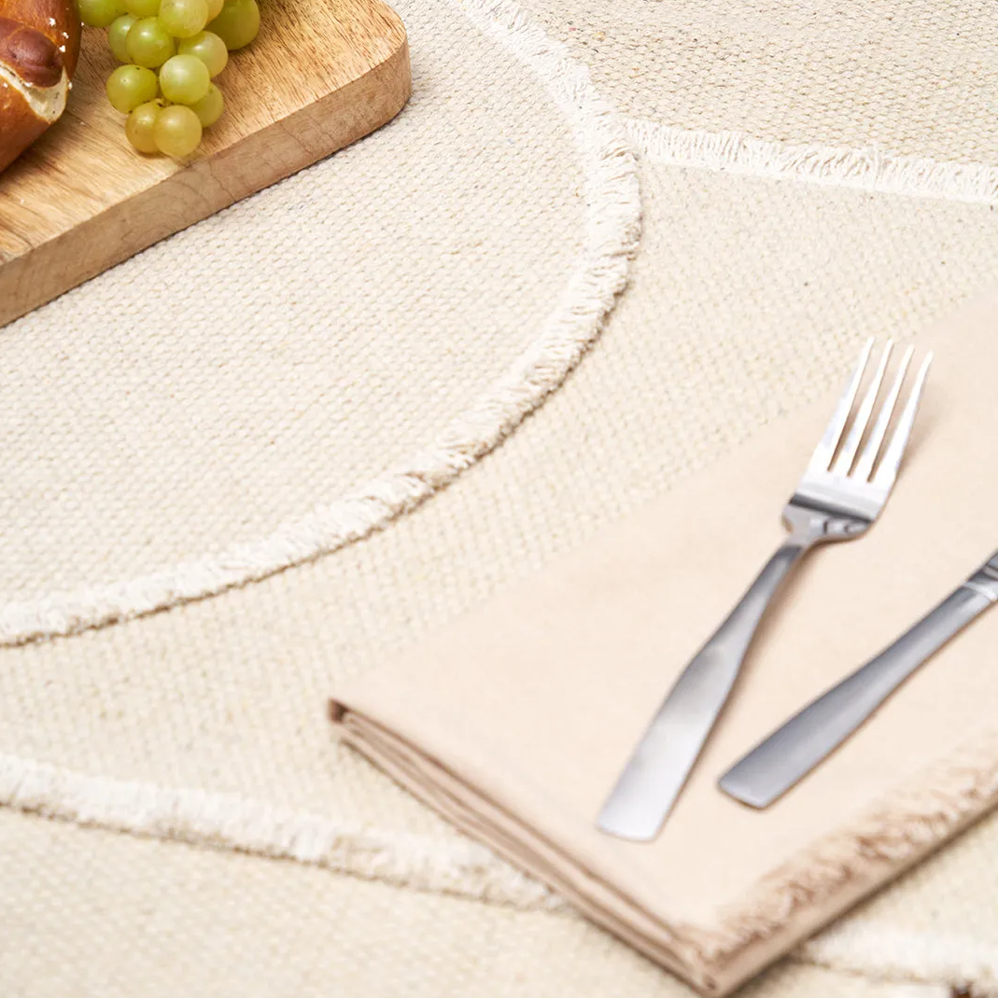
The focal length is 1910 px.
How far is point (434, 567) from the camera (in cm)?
64.1
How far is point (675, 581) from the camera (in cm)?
59.7
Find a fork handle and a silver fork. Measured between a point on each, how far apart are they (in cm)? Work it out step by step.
Fork handle: pixel (694, 709), depth ≈ 55.5 cm
Silver fork: pixel (808, 524), depth ≈ 60.7 cm
Difference across the image ≈ 6.8 cm
Depth difference = 60.7 - 55.5 = 5.2 cm
Total distance = √(difference across the image² + depth difference²) = √(6.8² + 5.2²) = 8.6 cm
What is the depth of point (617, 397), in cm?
69.2
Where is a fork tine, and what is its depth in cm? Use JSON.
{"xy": [902, 432], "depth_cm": 62.2}
